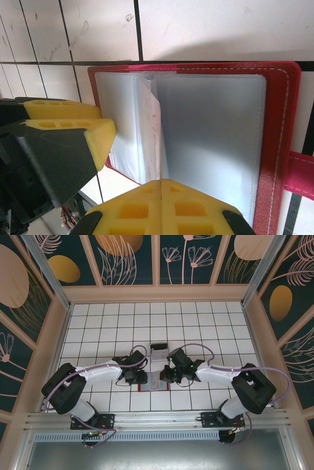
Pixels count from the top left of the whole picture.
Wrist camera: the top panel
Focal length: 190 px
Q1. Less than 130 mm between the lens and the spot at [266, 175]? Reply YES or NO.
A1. YES

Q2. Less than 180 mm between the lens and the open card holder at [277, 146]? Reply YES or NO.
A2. YES

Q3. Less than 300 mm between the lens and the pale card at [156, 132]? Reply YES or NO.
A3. YES

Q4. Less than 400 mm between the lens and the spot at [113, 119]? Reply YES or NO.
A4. YES

